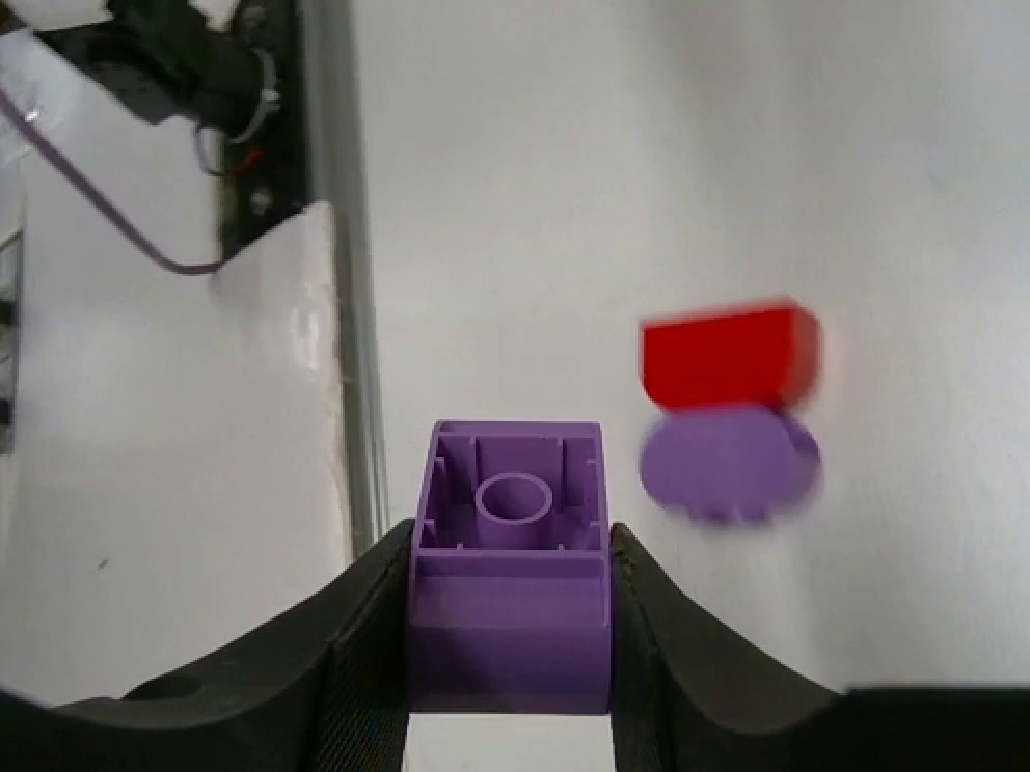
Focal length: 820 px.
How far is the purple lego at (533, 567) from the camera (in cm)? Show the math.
Real size: about 3.1 cm
Edges: (410, 567), (609, 567)
Size in pixels = 609 - 410 = 199 px
Distance = focal length * real size / size in pixels = 820 * 3.1 / 199 = 12.8 cm
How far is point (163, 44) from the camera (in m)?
0.468
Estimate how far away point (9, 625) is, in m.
0.753
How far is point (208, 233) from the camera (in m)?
0.610
